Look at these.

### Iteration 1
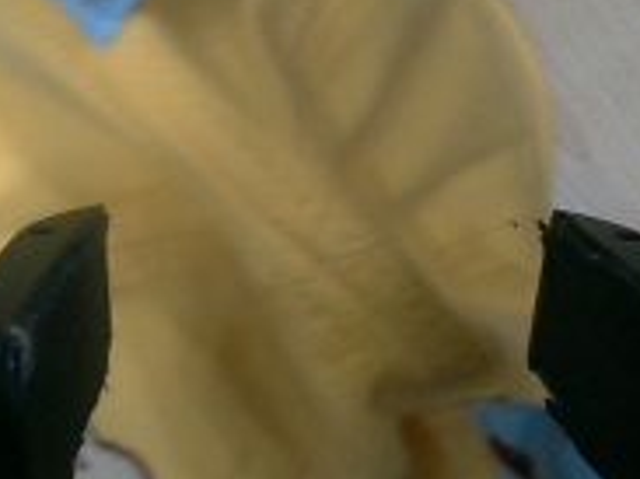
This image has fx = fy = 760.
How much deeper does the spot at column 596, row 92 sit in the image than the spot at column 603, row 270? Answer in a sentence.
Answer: The distance from the camera to the spot at column 596, row 92 exceeds that to the spot at column 603, row 270 by 179 mm.
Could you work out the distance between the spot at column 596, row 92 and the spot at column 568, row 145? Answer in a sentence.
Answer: The Euclidean distance from the spot at column 596, row 92 to the spot at column 568, row 145 measures 20 mm.

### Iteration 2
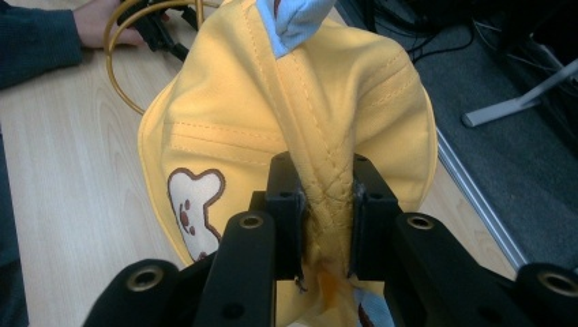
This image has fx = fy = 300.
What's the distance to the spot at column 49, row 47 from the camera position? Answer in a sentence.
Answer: Along the camera's viewing axis, the spot at column 49, row 47 is 417 mm out.
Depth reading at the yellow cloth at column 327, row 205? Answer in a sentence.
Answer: The yellow cloth at column 327, row 205 lies at roughly 89 mm from the camera.
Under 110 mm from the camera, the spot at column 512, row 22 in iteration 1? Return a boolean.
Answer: False
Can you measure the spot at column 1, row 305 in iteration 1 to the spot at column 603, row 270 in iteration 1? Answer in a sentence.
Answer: The estimated distance from the spot at column 603, row 270 in iteration 1 to the spot at column 1, row 305 in iteration 1 is 63 mm.
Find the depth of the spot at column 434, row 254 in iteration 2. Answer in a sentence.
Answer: The spot at column 434, row 254 in iteration 2 lies at roughly 61 mm from the camera.
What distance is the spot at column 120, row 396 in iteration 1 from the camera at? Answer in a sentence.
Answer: The spot at column 120, row 396 in iteration 1 lies at roughly 114 mm from the camera.
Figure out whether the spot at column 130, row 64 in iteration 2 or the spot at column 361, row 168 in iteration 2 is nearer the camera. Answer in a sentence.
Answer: Looking at the spot at column 361, row 168 in iteration 2 and the spot at column 130, row 64 in iteration 2, the camera sits closer to the spot at column 361, row 168 in iteration 2.
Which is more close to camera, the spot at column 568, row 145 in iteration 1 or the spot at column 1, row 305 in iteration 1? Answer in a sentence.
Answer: When the spot at column 568, row 145 in iteration 1 and the spot at column 1, row 305 in iteration 1 are compared by distance to the camera, the closer is the spot at column 1, row 305 in iteration 1.
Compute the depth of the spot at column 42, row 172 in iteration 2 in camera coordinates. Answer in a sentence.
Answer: The spot at column 42, row 172 in iteration 2 lies at roughly 384 mm from the camera.
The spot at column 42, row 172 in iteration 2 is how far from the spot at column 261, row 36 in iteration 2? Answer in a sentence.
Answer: Taking depth into account, the spot at column 261, row 36 in iteration 2 and the spot at column 42, row 172 in iteration 2 are 430 mm apart.
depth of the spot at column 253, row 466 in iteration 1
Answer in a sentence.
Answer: In camera coordinates, the spot at column 253, row 466 in iteration 1 has a depth of 120 mm.
